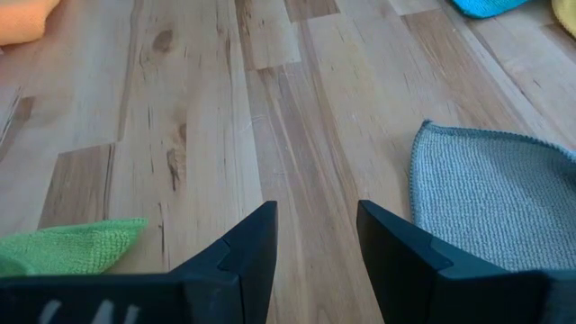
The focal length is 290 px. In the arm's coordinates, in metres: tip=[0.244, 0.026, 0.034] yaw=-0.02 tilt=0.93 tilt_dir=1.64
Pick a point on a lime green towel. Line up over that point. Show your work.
Lime green towel: at (78, 248)
Where the gripper would land: (322, 247)
Offset right in the picture ≈ -0.121 m
Offset up in the picture ≈ -0.003 m
Picture right, in the arm's axes = (cos(yaw), sin(yaw)) = (cos(-0.02), sin(-0.02)) = (1.000, -0.020)
Picture up, in the arm's axes = (-sin(yaw), cos(yaw)) = (0.020, 1.000)
Move = offset right * picture right + offset up * picture up = -0.121 * (1.000, -0.020) + (-0.003) * (0.020, 1.000) = (-0.121, -0.001) m
Target = tip + move = (0.244, 0.026) + (-0.121, -0.001) = (0.123, 0.025) m
Length of the move = sqrt((-0.121)^2 + (-0.001)^2) = 0.121 m
Already lined up (within 0.02 m)? 0.121 >= 0.02, so no
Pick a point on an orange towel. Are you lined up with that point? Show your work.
Orange towel: at (19, 22)
Where the gripper would land: (322, 247)
Offset right in the picture ≈ -0.244 m
Offset up in the picture ≈ 0.184 m
Picture right, in the arm's axes = (cos(yaw), sin(yaw)) = (cos(-0.02), sin(-0.02)) = (1.000, -0.020)
Picture up, in the arm's axes = (-sin(yaw), cos(yaw)) = (0.020, 1.000)
Move = offset right * picture right + offset up * picture up = -0.244 * (1.000, -0.020) + 0.184 * (0.020, 1.000) = (-0.240, 0.189) m
Target = tip + move = (0.244, 0.026) + (-0.240, 0.189) = (0.004, 0.215) m
Length of the move = sqrt((-0.240)^2 + 0.189^2) = 0.305 m
Lined up (within 0.02 m)? 0.305 >= 0.02, so no
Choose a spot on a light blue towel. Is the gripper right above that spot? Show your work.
Light blue towel: at (492, 178)
Where the gripper would land: (322, 247)
Offset right in the picture ≈ 0.092 m
Offset up in the picture ≈ 0.034 m
Picture right, in the arm's axes = (cos(yaw), sin(yaw)) = (cos(-0.02), sin(-0.02)) = (1.000, -0.020)
Picture up, in the arm's axes = (-sin(yaw), cos(yaw)) = (0.020, 1.000)
Move = offset right * picture right + offset up * picture up = 0.092 * (1.000, -0.020) + 0.034 * (0.020, 1.000) = (0.093, 0.032) m
Target = tip + move = (0.244, 0.026) + (0.093, 0.032) = (0.337, 0.058) m
Length of the move = sqrt(0.093^2 + 0.032^2) = 0.098 m
Lined up (within 0.02 m)? 0.098 >= 0.02, so no
